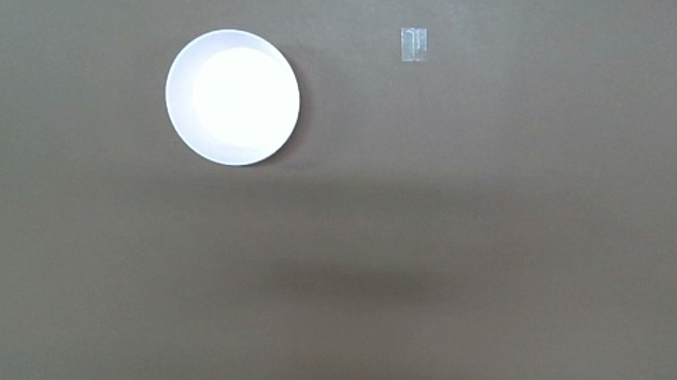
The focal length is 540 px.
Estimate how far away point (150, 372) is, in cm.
60.4
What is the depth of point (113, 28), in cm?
51.0
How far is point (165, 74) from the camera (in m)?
0.522
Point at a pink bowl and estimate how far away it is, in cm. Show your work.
Position in the image: (232, 95)
Opposite edges: (165, 97), (300, 97)
Size in pixels = 300 - 165 = 135 px
True size: about 12.4 cm
Depth = focal length * true size / size in pixels = 540 * 12.4 / 135 = 49.6 cm
